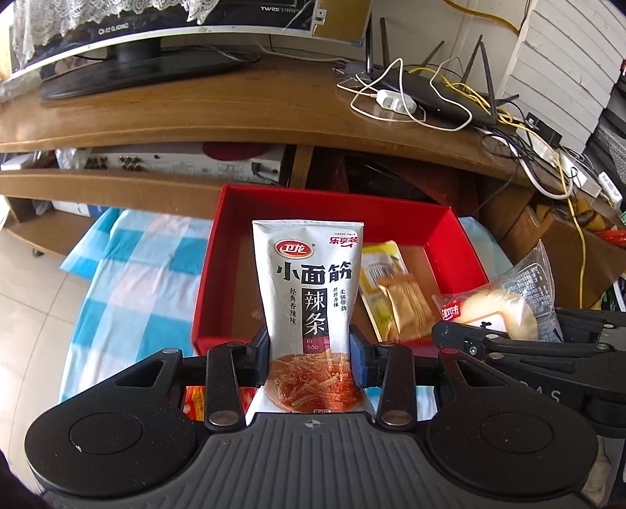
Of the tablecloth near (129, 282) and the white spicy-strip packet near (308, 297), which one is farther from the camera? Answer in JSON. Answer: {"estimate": "tablecloth"}
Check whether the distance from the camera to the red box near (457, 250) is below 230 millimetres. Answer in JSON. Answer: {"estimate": false}
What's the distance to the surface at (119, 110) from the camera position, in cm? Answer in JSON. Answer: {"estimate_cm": 29.0}
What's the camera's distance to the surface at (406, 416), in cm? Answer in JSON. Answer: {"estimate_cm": 6.0}
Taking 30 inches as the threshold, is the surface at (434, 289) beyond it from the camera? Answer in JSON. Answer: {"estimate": false}
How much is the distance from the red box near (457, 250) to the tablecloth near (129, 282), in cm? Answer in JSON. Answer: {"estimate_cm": 38.7}
